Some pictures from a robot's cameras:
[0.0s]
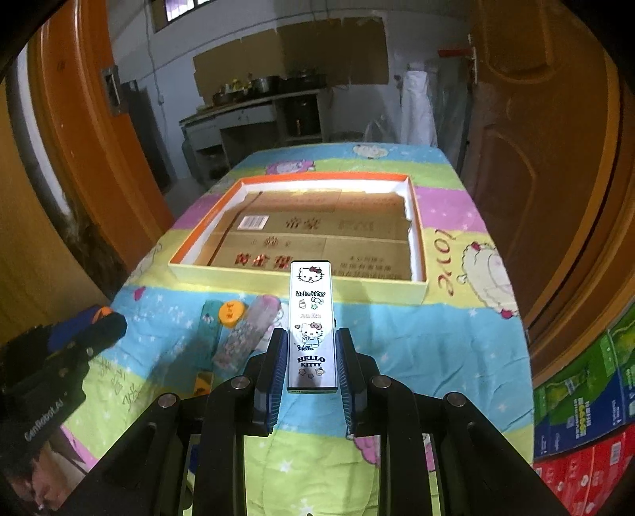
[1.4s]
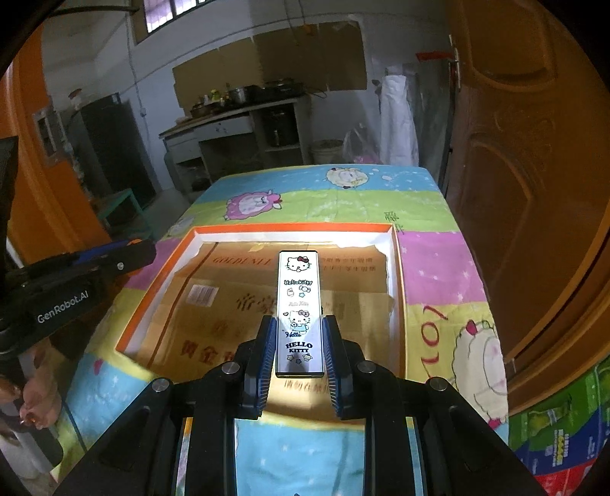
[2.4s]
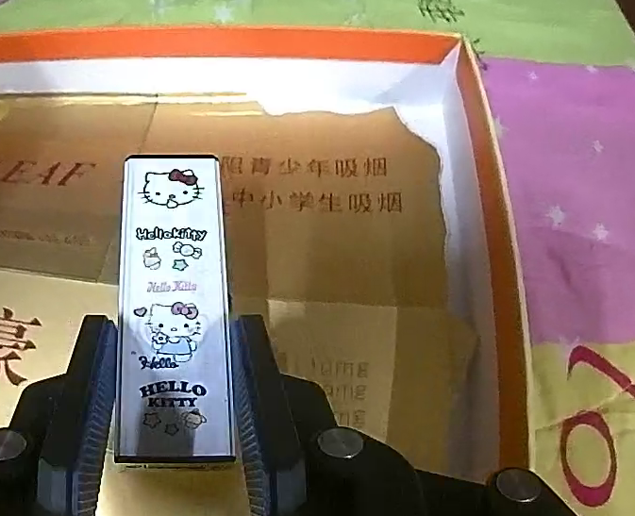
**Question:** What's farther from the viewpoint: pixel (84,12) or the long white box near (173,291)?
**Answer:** Pixel (84,12).

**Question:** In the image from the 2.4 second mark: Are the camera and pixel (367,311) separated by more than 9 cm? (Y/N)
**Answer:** Y.

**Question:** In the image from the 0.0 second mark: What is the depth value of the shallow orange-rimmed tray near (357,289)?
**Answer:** 22.3 cm.

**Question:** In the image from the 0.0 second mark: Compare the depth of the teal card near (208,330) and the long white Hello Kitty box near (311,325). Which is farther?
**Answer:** The teal card.

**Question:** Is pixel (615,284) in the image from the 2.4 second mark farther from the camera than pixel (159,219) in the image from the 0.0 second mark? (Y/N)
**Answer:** N.

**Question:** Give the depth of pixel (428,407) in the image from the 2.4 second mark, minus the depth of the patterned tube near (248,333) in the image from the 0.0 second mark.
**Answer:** -5.8 cm.

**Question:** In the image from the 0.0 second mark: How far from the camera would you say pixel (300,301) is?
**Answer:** 13.7 cm.

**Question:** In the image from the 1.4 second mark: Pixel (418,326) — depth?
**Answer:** 20.8 cm.

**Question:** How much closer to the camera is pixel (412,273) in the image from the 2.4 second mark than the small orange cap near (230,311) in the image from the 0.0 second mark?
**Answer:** 6.7 cm.

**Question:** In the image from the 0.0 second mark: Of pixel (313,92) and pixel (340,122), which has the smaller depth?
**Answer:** Pixel (313,92).

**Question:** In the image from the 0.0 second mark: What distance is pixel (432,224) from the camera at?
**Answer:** 30.7 cm.

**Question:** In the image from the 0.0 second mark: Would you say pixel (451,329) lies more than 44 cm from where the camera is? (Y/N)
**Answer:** N.

